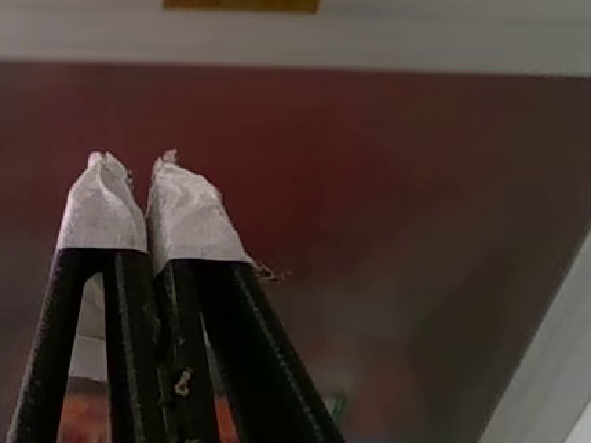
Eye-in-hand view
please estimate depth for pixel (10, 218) ~60.2 cm
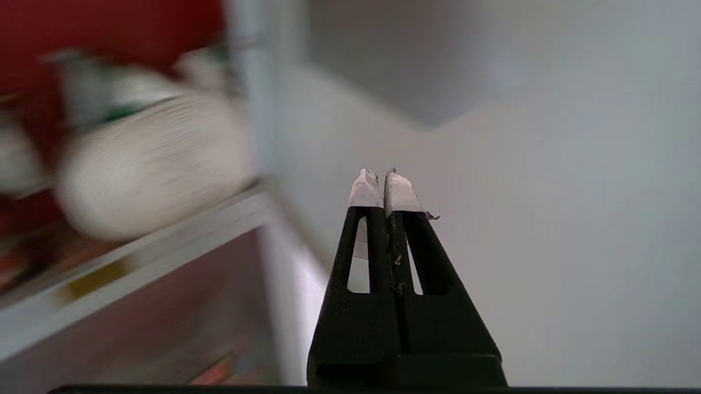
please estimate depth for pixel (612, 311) ~22.6 cm
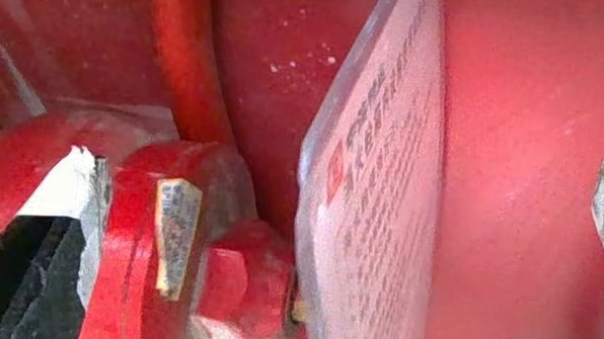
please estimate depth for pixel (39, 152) ~19.9 cm
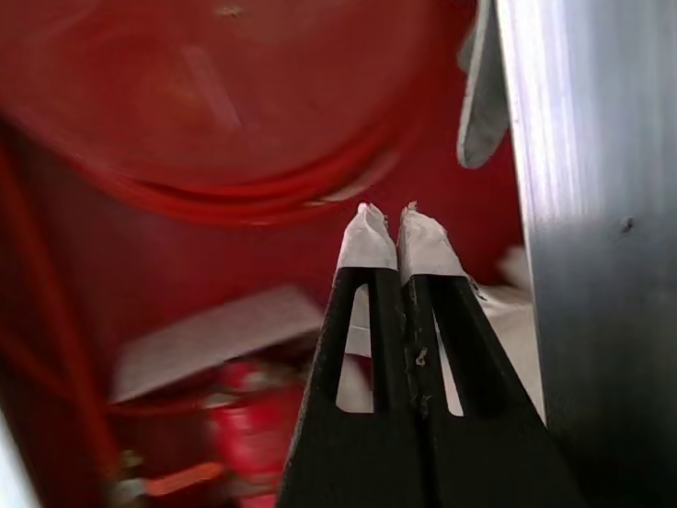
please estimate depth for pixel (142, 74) ~46.3 cm
